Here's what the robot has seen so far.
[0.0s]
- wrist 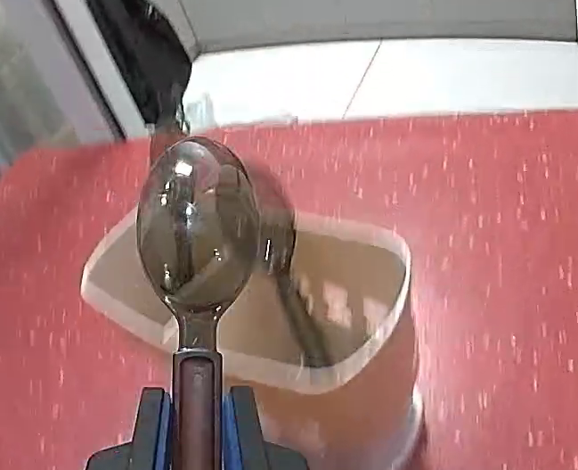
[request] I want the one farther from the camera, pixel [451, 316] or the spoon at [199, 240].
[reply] pixel [451, 316]
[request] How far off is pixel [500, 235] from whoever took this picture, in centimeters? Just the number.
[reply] 38.9
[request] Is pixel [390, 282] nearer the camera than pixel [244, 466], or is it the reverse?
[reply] pixel [244, 466]
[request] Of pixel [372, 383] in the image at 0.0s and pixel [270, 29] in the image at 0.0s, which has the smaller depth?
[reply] pixel [372, 383] in the image at 0.0s
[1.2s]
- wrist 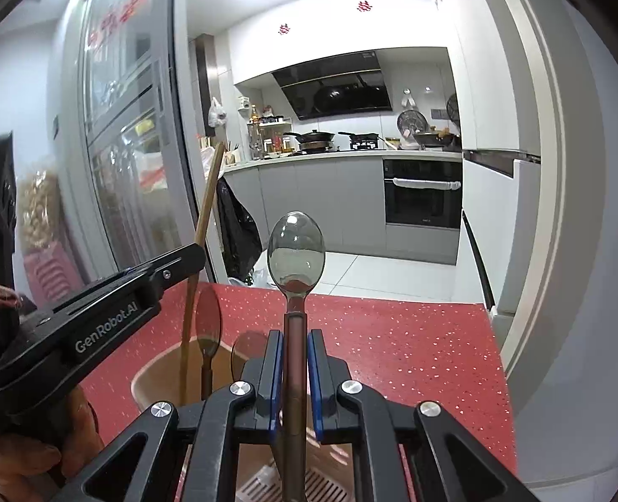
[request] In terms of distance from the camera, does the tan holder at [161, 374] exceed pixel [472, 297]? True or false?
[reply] false
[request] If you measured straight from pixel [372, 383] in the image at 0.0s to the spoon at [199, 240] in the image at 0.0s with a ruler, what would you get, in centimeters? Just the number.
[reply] 10.3
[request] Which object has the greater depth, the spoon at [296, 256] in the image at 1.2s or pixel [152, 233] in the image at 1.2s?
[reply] pixel [152, 233] in the image at 1.2s
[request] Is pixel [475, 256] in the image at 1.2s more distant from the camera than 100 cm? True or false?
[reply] false
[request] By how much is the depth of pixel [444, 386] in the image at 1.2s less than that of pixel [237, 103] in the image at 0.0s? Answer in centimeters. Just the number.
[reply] 166.9
